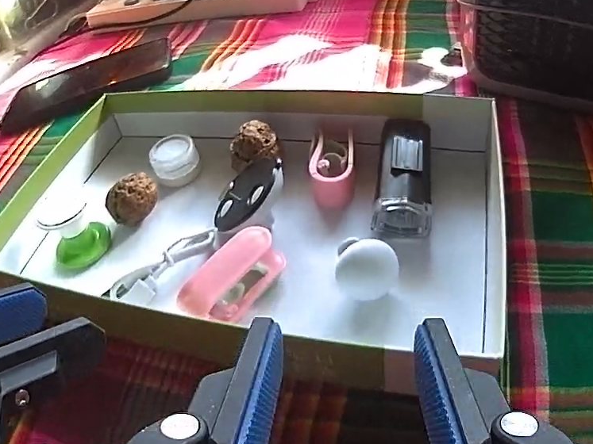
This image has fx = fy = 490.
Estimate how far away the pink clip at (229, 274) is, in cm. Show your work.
Physical span ≈ 2.5 cm
Opposite edges: (211, 256), (255, 300)
Span in pixels = sqrt((255 - 211)^2 + (300 - 256)^2) = 62 px
Depth = focal length * physical span / span in pixels = 490 * 2.5 / 62 = 19.8 cm
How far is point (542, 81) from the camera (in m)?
0.27
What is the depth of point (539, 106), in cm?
29.1
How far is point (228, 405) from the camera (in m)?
0.09
